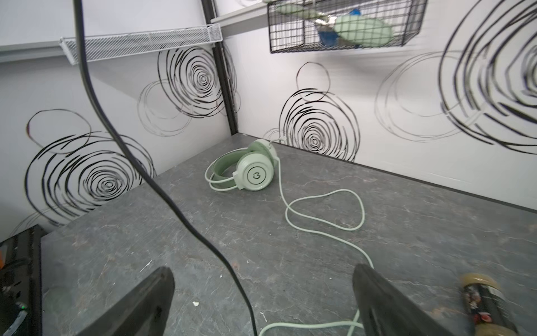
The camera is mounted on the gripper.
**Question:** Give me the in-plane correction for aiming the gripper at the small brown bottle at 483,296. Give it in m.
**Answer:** right by 0.289 / down by 0.162

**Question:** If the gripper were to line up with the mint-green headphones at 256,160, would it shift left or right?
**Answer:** left

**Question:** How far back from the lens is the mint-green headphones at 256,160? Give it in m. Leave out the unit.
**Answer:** 0.482

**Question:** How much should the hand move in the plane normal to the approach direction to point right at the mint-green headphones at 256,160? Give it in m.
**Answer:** left by 0.011 / down by 0.116

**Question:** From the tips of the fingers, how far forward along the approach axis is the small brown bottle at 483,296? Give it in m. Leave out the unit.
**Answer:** 0.081

